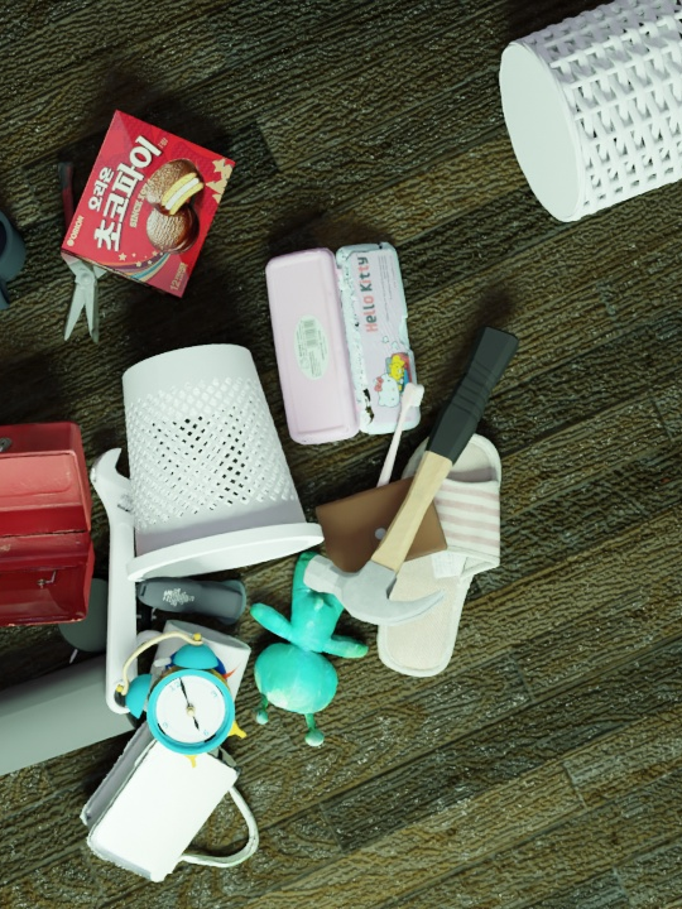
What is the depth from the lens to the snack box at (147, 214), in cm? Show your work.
Opposite edges: (174, 134), (116, 274)
Actual span parallel to the image plane: about 15.9 cm
Apparent span = sqrt((174 - 116)^2 + (274 - 134)^2) = 152 px
Focal length: about 1160 px
Distance from the camera = focal length * actual span / apparent span = 1160 * 15.9 / 152 = 121.3 cm
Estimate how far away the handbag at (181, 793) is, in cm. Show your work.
Opposite edges: (102, 780), (258, 847)
Actual span parallel to the image plane: about 17.6 cm
Apparent span = sqrt((258 - 102)^2 + (847 - 780)^2) = 170 px
Distance from the camera = focal length * actual span / apparent span = 1160 * 17.6 / 170 = 120.1 cm
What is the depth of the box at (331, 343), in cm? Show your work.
Opposite edges: (322, 248), (350, 439)
Actual span parallel to the image plane: about 20.0 cm
Apparent span = sqrt((350 - 322)^2 + (439 - 248)^2) = 193 px
Distance from the camera = focal length * actual span / apparent span = 1160 * 20.0 / 193 = 120.2 cm
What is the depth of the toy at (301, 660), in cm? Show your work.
Opposite edges: (309, 551), (309, 745)
Actual span parallel to the image plane: about 20.1 cm
Apparent span = 745 - 551 = 194 px
Distance from the camera = focal length * actual span / apparent span = 1160 * 20.1 / 194 = 120.2 cm
